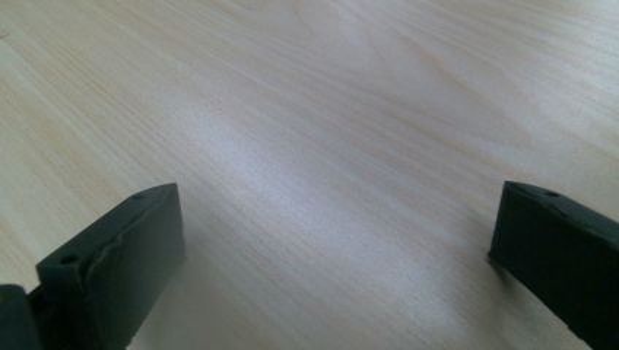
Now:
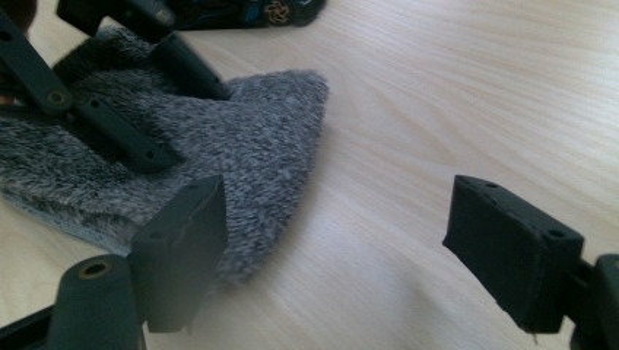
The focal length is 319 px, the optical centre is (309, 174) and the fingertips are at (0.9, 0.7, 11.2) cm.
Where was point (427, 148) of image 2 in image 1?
[491, 123]
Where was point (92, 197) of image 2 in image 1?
out of view
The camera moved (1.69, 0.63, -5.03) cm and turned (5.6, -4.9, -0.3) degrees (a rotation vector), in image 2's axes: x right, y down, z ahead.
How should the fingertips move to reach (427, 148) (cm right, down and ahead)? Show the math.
Same point in image 1: (491, 123)
Lens distortion: small
With the camera's turn undone = (491, 123) rotated by (-5.6, 4.9, 0.3) degrees = (527, 154)
Parallax in x = 527 − 427 = 100 px
Pixels from centre = 527 − 309 = 218 px
Depth = (focal length × move right − pixels from centre × move ahead) / parallax = (319 × 1.69 − 218 × (-5.03)) / 100 = (539.11 − (-1096.54)) / 100 = 1635.65 / 100 = 16.4 cm
Right of the camera = (x − centre x) × depth / focal length = (427 − 309) × 16.4 / 319 = 6.1 cm
Down from the camera = (y − centre y) × depth / focal length = (148 − 174) × 16.4 / 319 = -1.3 cm
From the fingertips = (right, down, depth) − fingertips = (6.1, -1.3, 16.4) − (0.9, 0.7, 11.2) = (5.2, -2.0, 5.2) cm
Between the fingers? no
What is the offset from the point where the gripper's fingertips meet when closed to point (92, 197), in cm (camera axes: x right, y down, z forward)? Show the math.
Same point in image 1: out of view, so can't triangulate
Depth ≈ 12.3 cm
Right of the camera = (x − centre x) × depth / focal length = (92 − 309) × 12.3 / 319 = -8.4 cm
Down from the camera = (y − centre y) × depth / focal length = (197 − 174) × 12.3 / 319 = 0.9 cm
From the fingertips = (right, down, depth) − fingertips = (-8.4, 0.9, 12.3) − (0.9, 0.7, 11.2) = (-9.3, 0.2, 1.1) cm
Between the fingers? no
